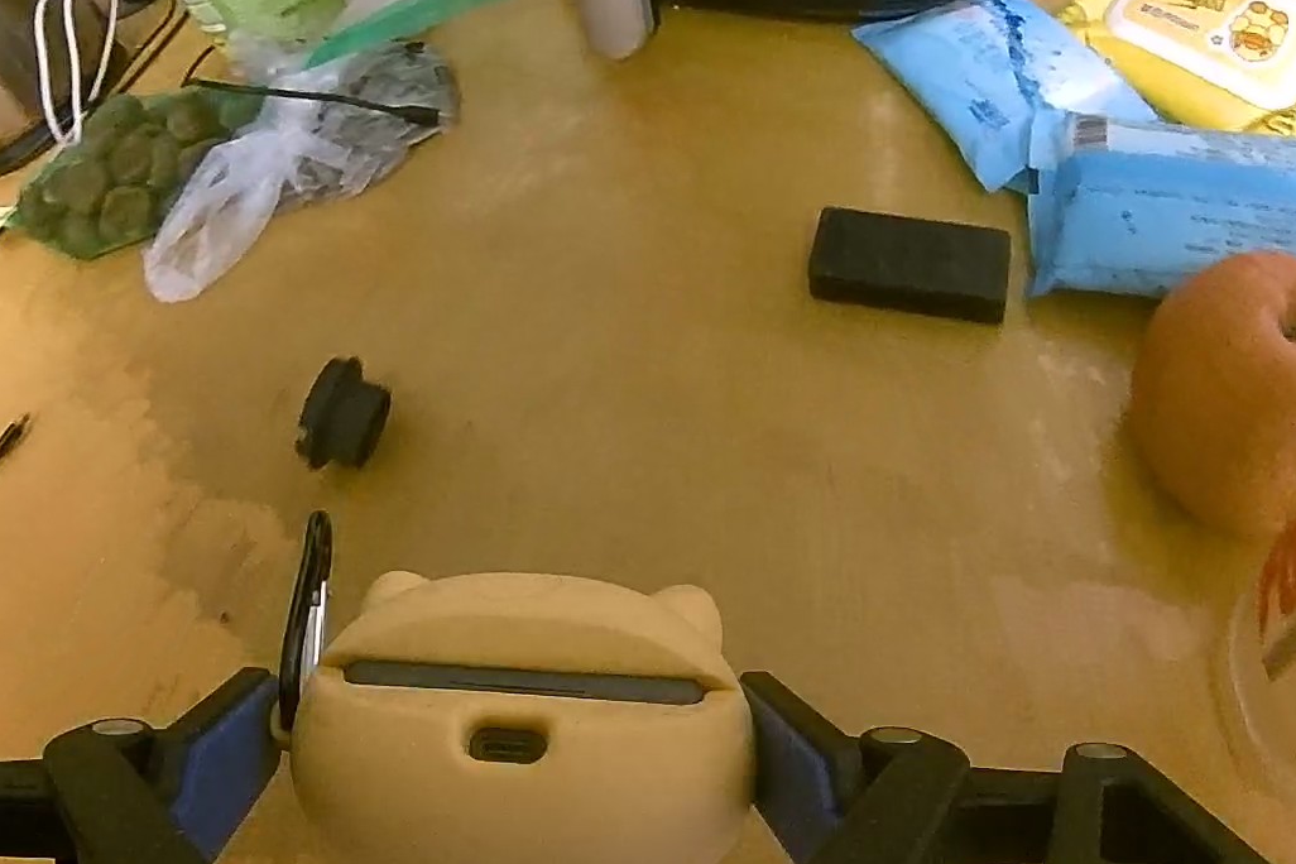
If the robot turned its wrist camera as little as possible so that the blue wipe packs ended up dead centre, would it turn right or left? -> right
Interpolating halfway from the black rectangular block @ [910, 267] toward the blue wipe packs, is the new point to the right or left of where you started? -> right
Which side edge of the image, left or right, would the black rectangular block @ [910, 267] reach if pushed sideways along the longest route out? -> left
